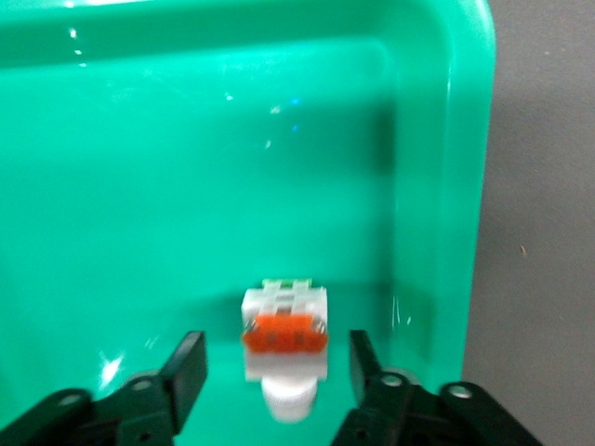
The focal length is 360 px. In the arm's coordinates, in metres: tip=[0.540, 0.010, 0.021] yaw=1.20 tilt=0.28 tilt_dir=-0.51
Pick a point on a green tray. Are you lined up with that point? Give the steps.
Green tray: pixel (199, 149)
Going straight down, the gripper lands at: (277, 363)
Offset right in the picture ≈ -0.031 m
Offset up in the picture ≈ 0.094 m
Picture right, in the arm's axes = (cos(yaw), sin(yaw)) = (cos(1.20), sin(1.20)) = (0.362, 0.932)
Picture up, in the arm's axes = (-sin(yaw), cos(yaw)) = (-0.932, 0.362)
Move = offset right × picture right + offset up × picture up = -0.031 × (0.362, 0.932) + 0.094 × (-0.932, 0.362) = (-0.099, 0.005) m
Target = tip + move = (0.540, 0.010) + (-0.099, 0.005) = (0.441, 0.015) m
Distance to move = √((-0.099)² + 0.005²) = 0.099 m
Lined up (within 0.02 m)? 0.099 ≥ 0.02, so no
